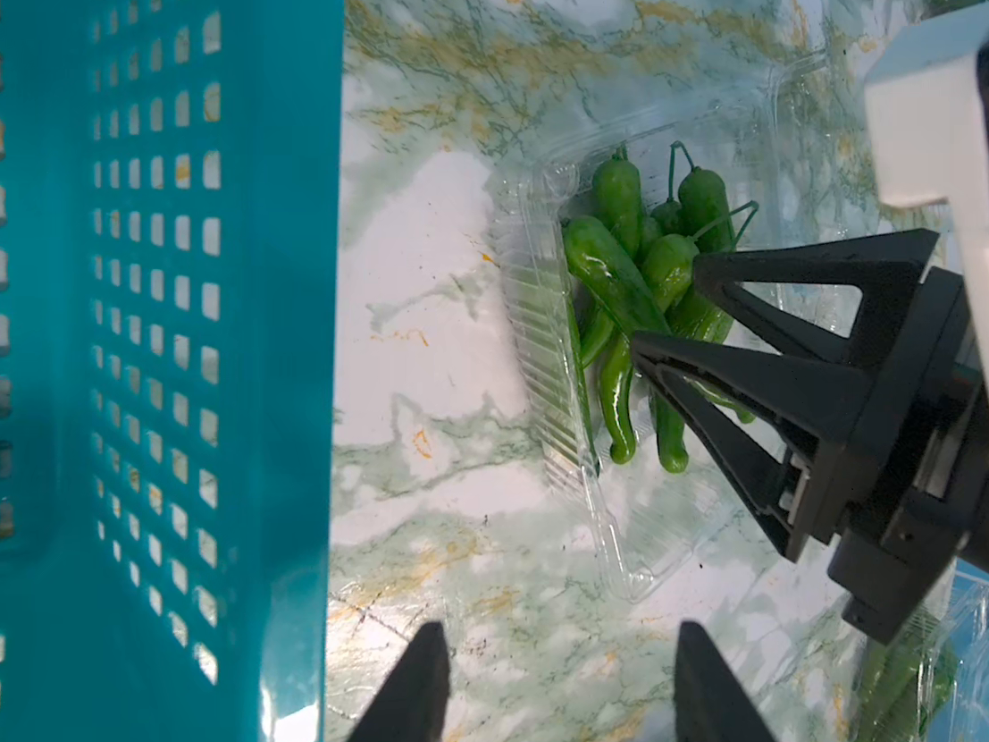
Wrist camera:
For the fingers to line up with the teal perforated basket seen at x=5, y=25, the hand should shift 13 cm left.
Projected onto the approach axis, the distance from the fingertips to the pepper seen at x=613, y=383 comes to 16 cm.
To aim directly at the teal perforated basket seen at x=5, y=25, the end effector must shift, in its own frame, up.
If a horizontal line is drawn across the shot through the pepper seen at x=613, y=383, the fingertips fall below it.
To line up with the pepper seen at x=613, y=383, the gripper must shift right.
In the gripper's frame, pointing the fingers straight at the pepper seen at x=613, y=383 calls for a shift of 3 cm right and 6 cm down.
